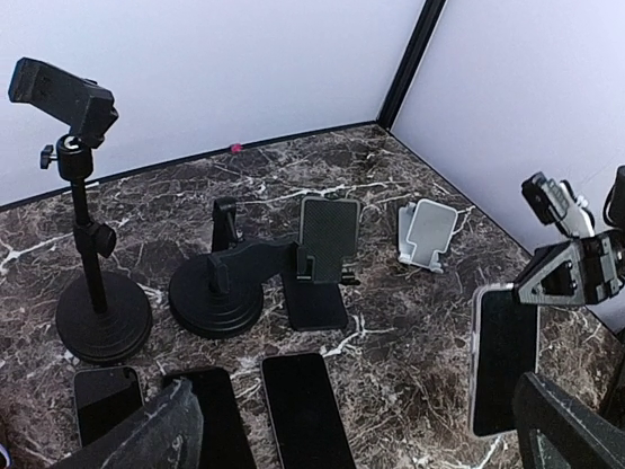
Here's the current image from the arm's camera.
- left or right: the black phone stand near (104, 328) position relative to gripper in the image?
- Left.
- State whether the round-based black stand near (211, 313) appears to the left or right of the gripper in the photo.
- Left.
